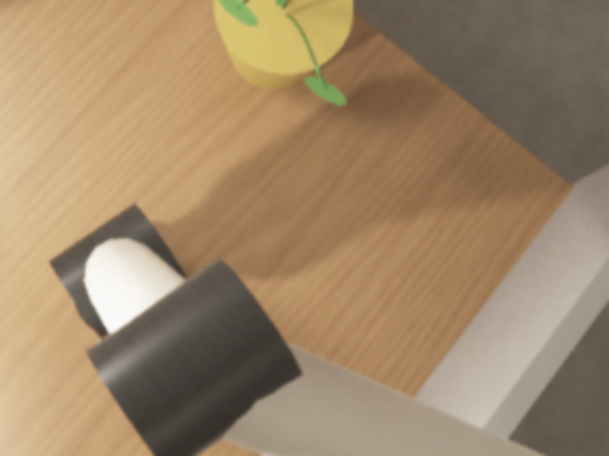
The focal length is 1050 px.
the spot at pixel <278, 295> depth estimate: 1.143 m
distance camera to the spot at pixel <267, 11>: 1.056 m
camera depth of the spot at pixel <291, 375>: 0.595 m
the spot at pixel <502, 22>/the spot at pixel <229, 130> farther from lens: The spot at pixel <502, 22>
sensor-to-spot at pixel <119, 308> distance: 0.703 m
